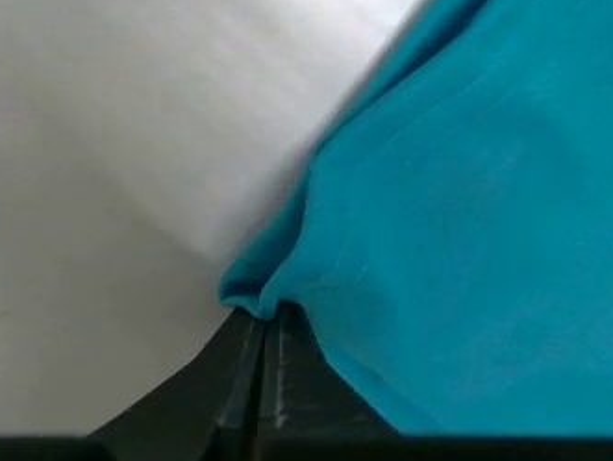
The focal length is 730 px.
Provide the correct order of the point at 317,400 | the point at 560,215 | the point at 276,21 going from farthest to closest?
the point at 560,215 → the point at 276,21 → the point at 317,400

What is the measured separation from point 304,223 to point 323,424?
57 millimetres

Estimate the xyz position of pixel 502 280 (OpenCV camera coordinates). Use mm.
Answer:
(40, 10, 148)

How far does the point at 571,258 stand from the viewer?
14.7 centimetres

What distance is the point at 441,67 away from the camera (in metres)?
0.126

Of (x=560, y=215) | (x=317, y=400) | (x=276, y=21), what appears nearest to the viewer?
(x=317, y=400)

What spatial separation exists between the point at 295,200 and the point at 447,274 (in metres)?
0.035

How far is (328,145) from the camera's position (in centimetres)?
13.1

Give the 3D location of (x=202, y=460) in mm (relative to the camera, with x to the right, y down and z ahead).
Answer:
(-10, 22, 69)

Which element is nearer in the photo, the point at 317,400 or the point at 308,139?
the point at 317,400

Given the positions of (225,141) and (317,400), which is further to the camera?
(225,141)

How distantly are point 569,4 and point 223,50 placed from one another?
0.060 m

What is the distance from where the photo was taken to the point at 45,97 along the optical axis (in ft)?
0.402

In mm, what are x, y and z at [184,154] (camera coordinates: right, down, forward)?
(-22, -14, 131)

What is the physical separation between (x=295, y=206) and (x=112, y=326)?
0.145 ft

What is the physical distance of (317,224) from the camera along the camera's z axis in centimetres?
13.6

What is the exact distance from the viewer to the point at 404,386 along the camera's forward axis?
157 mm

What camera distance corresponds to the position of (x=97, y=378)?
0.488 ft

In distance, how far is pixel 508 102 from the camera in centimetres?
13.1

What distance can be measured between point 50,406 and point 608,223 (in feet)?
0.392

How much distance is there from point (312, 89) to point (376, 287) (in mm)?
42

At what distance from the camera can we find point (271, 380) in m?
0.100

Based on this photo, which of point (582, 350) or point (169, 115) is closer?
point (169, 115)
